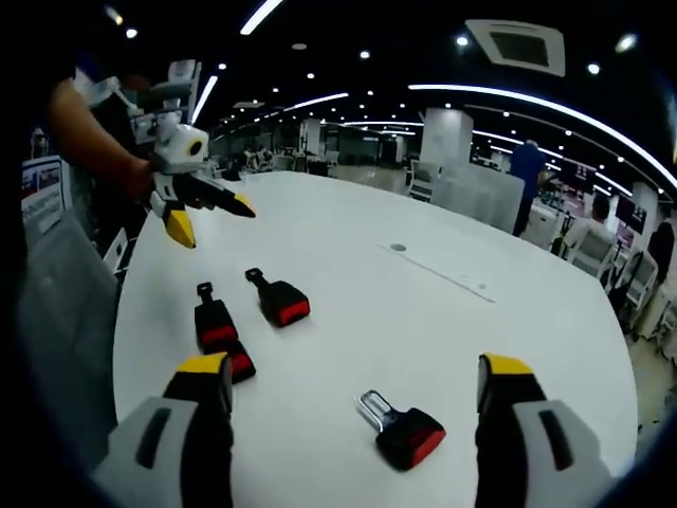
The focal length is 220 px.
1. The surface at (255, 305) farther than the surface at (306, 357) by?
6.9 centimeters
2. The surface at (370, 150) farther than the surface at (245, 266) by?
524.9 centimeters
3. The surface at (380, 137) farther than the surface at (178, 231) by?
524.9 centimeters
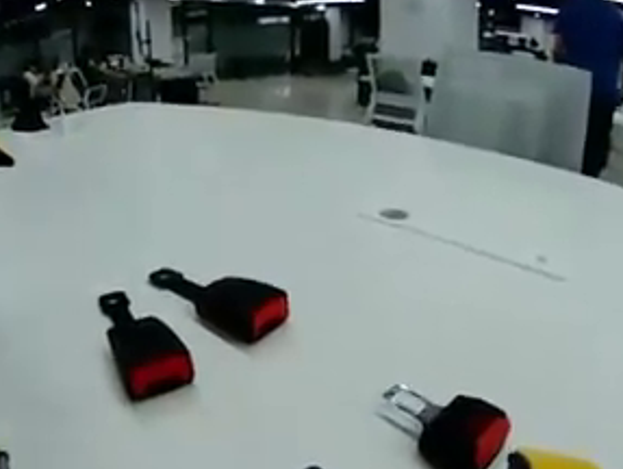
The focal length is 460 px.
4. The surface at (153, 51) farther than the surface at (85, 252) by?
528.4 centimeters
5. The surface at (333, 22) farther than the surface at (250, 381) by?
549.0 centimeters
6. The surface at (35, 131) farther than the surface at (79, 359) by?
100.5 centimeters
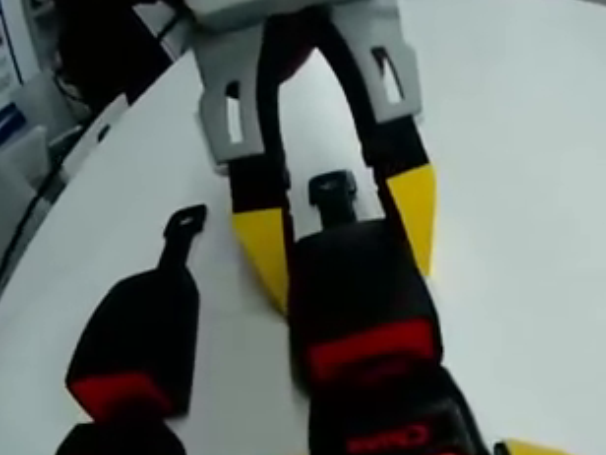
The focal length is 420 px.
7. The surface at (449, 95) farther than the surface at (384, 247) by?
19.5 centimeters
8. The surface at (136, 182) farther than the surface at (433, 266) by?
17.5 centimeters
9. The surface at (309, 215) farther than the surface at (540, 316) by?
9.6 centimeters
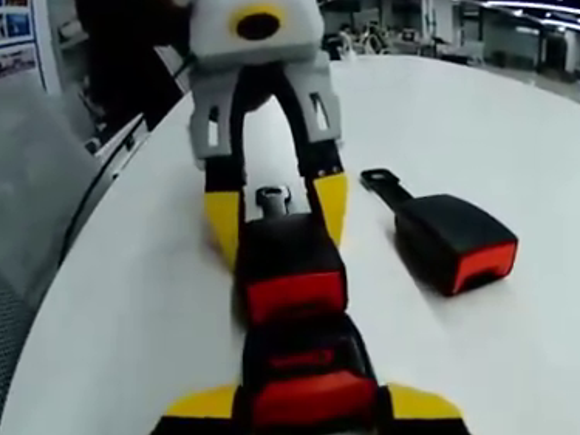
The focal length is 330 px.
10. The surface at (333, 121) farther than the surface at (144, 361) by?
5.2 centimeters
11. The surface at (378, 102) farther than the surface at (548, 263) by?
37.8 centimeters
